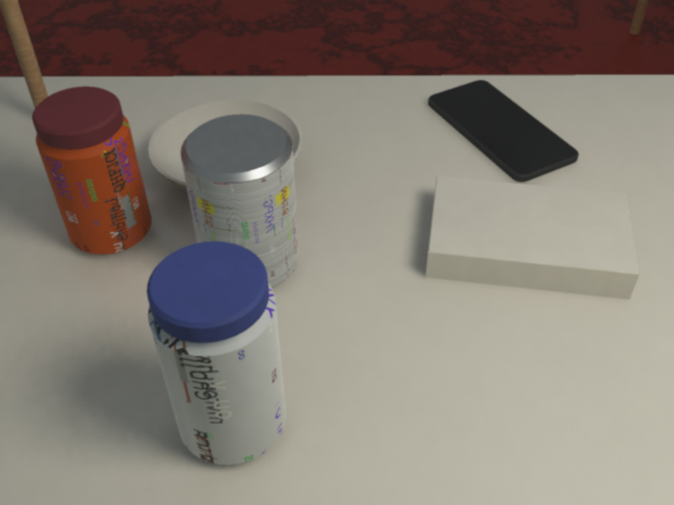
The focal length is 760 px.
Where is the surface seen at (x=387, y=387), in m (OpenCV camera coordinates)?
(0.033, 0.088, 0.492)

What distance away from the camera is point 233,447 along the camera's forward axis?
0.43 metres

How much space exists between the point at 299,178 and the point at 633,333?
0.963 ft

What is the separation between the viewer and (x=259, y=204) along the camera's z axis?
0.49m

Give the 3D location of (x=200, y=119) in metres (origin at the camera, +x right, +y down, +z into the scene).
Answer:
(-0.122, -0.119, 0.679)

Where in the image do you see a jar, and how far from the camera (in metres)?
(93, 169), 0.522 metres

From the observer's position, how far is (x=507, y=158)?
65.3cm

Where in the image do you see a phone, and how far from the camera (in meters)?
(503, 130), 0.682 meters

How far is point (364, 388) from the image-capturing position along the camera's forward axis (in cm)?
49.2

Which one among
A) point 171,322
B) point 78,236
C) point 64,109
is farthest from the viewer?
point 78,236

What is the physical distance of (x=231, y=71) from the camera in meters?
2.11

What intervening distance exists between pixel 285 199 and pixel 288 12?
1.98 metres

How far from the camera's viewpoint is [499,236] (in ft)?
1.82

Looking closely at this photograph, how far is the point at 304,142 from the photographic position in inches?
27.00

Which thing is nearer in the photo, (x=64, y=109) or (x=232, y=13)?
(x=64, y=109)

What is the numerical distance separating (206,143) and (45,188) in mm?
215

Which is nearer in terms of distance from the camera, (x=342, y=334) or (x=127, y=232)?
(x=342, y=334)

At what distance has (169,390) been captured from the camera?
419mm

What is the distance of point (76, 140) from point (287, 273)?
172mm
